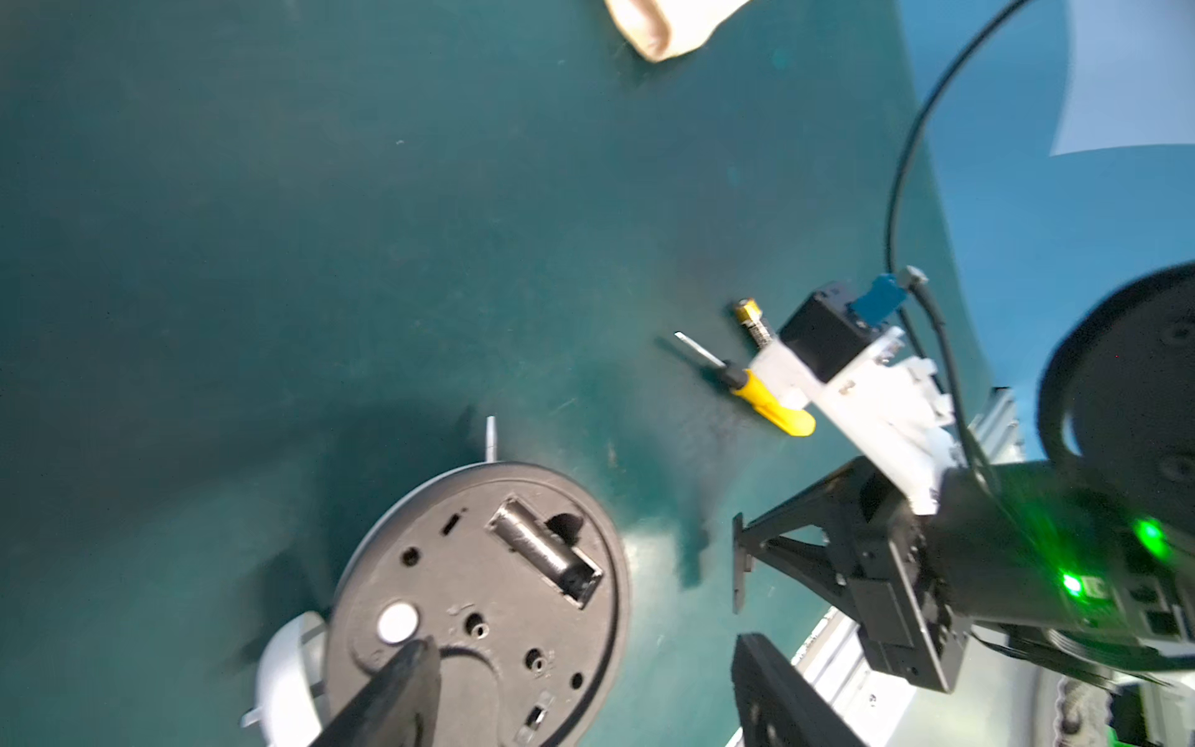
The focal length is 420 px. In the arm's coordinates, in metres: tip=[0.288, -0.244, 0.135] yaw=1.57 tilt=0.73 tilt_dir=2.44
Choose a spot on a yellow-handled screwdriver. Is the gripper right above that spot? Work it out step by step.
Yellow-handled screwdriver: at (794, 421)
Where the gripper would land: (498, 558)
Gap right in the image ≈ 0.229 m
Gap up in the image ≈ 0.048 m
Image right, in the arm's axes = (cos(yaw), sin(yaw)) = (cos(1.57), sin(1.57)) = (0.001, 1.000)
Image up, in the arm's axes = (-sin(yaw), cos(yaw)) = (-1.000, 0.001)
Move = gap right × image right + gap up × image up = 0.229 × (0.001, 1.000) + 0.048 × (-1.000, 0.001) = (-0.048, 0.229) m
New position = tip + move = (0.288, -0.244) + (-0.048, 0.229) = (0.240, -0.015) m
Distance to move = √((-0.048)² + 0.229²) = 0.234 m
Lined up (within 0.02 m)? 0.234 ≥ 0.02, so no
